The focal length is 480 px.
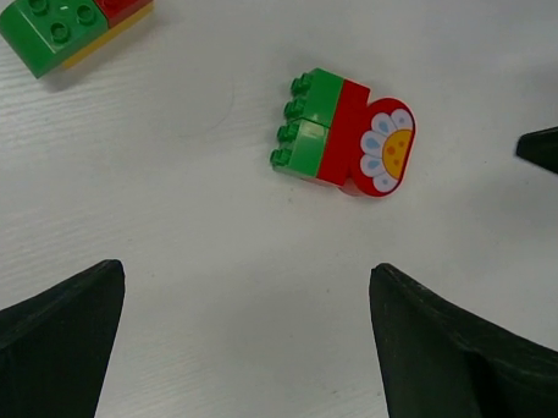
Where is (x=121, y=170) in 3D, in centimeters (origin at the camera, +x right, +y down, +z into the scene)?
(-9.5, -2.3, 28.4)

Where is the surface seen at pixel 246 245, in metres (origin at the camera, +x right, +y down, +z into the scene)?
(-0.021, 0.023, 0.309)

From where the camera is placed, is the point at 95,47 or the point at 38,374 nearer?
the point at 38,374

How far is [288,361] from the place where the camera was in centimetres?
32.2

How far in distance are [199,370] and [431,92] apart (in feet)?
0.82

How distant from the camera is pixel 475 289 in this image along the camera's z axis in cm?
36.6

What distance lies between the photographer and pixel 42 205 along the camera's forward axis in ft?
0.89

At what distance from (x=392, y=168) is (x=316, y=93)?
2.65 inches

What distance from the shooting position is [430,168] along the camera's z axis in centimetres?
34.8

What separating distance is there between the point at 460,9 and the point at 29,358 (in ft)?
1.18

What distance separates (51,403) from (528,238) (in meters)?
0.37

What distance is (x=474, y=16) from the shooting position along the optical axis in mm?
353

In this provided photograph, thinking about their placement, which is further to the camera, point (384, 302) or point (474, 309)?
point (474, 309)

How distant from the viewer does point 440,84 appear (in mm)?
347

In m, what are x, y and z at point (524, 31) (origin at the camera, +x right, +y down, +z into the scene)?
(0.185, -0.134, 0.367)

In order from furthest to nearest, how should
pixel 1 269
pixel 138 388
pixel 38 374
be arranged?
1. pixel 138 388
2. pixel 1 269
3. pixel 38 374

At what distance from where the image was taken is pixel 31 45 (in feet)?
0.77

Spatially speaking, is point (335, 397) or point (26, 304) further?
point (335, 397)

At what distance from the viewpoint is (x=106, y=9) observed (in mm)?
242

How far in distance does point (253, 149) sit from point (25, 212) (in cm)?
14.2

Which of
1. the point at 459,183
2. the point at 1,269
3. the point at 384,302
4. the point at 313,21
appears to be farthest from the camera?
the point at 459,183

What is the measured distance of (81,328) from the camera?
0.11 metres

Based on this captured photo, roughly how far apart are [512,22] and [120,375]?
0.37m
